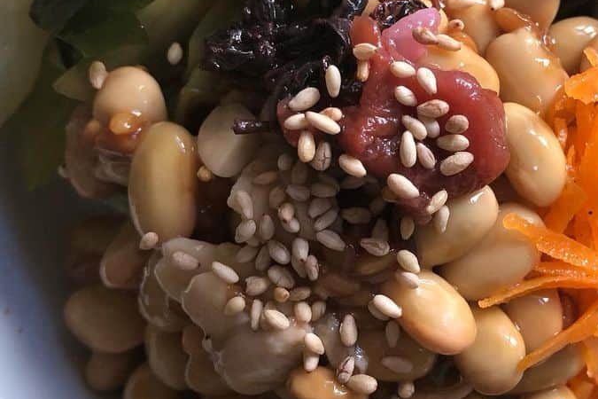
Q1. I'd like the distance from the camera to the soybean at column 165, row 182. Measure in m. Tell me briefly.
A1. Approximately 0.159 m.

Q2. I'd like the distance from the camera to the point at column 277, row 30. Measure in m. Tell me briefly.
A2. Approximately 0.161 m.

Q3. I'd like the distance from the camera to the point at column 100, row 144. Measure in m. Tell me briefly.
A3. Approximately 0.164 m.

Q4. I'd like the distance from the camera to the point at column 282, row 65. Measure in m. Tell me briefly.
A4. Approximately 0.160 m.

Q5. I'd like the distance from the camera to the point at column 188, row 163. Measure in m. Tell me briefly.
A5. Approximately 0.160 m.

Q6. How far from the soybean at column 165, row 182 is the point at column 100, row 144 (m)? Tell me briefly.
A6. Estimated: 0.011 m.

Q7. distance from the point at column 277, row 30 to the point at column 282, row 65 (m)? Tell me briefly.
A7. It's about 0.004 m.

